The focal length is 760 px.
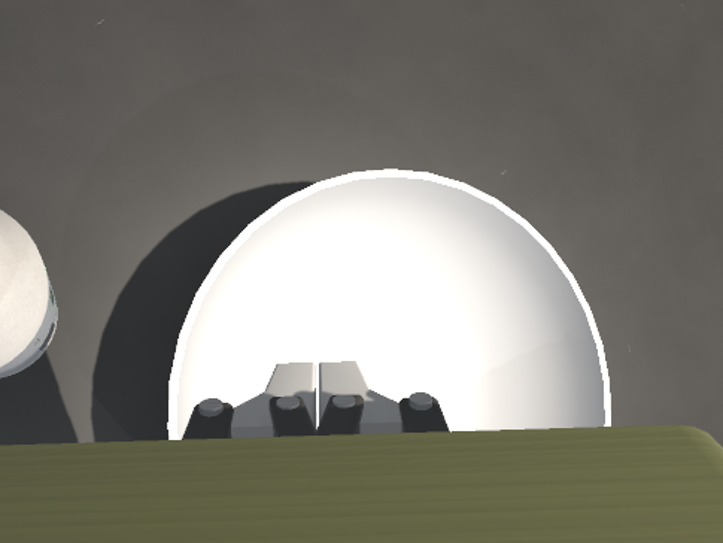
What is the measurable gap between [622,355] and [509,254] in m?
0.110

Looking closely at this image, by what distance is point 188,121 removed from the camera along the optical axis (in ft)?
1.103

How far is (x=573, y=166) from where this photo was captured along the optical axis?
1.329 ft

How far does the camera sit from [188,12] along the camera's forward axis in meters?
0.343

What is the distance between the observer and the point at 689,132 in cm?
43.6

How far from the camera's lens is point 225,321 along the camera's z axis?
0.304 meters

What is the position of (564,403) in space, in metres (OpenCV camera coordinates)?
(0.090, 0.059, 0.338)

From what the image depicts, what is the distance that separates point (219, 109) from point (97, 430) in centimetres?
14.9

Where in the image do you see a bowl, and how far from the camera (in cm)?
(398,306), 35.4 cm

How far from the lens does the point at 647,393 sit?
40.3cm

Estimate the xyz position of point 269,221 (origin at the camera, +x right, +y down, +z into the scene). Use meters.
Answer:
(-0.035, -0.019, 0.284)

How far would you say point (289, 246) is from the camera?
315mm

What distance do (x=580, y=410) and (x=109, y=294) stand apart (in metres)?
0.208

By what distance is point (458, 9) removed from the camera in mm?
393
